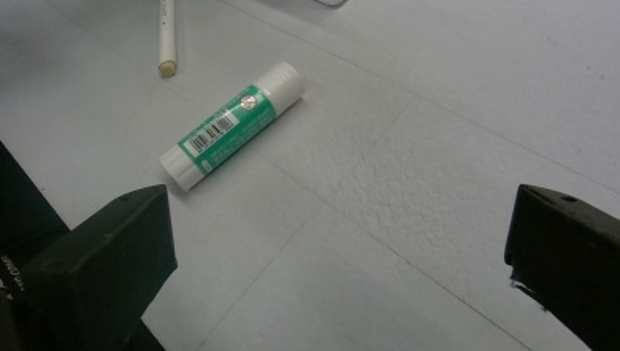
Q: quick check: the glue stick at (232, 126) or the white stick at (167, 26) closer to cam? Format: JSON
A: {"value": "glue stick"}
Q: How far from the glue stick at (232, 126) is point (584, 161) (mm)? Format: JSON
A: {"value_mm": 194}
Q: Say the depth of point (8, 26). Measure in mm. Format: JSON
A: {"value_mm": 325}
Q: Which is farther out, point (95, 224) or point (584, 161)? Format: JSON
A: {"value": "point (584, 161)"}
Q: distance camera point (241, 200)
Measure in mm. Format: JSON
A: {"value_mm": 202}
